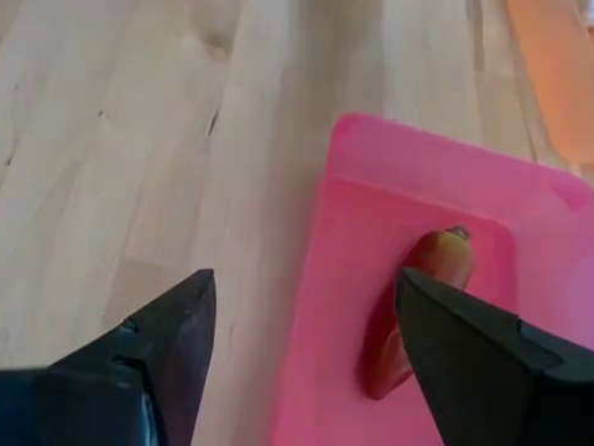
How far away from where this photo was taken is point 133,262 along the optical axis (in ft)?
0.862

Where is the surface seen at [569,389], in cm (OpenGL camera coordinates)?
(3.5, -2.2, -5.5)

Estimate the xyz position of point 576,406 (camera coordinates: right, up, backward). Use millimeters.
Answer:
(35, -23, -54)

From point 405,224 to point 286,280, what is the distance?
0.106 m

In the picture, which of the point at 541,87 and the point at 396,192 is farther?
the point at 541,87

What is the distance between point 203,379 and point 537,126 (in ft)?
1.353

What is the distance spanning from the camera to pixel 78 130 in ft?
0.956

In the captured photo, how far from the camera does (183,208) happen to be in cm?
28.6

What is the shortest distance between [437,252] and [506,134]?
174 mm

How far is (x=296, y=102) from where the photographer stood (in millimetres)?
348

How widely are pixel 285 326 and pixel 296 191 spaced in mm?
103

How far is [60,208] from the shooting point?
265 millimetres

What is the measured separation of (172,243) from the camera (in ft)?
0.899

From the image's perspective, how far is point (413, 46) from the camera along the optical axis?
0.407 m

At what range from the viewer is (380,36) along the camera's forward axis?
0.403 meters

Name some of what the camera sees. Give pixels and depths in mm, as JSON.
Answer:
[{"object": "pink-red tray", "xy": [449, 174], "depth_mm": 303}, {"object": "red chili", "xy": [443, 259], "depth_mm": 278}]

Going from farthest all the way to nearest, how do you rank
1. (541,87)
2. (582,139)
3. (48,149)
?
(541,87) > (582,139) > (48,149)

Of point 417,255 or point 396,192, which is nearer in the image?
point 417,255
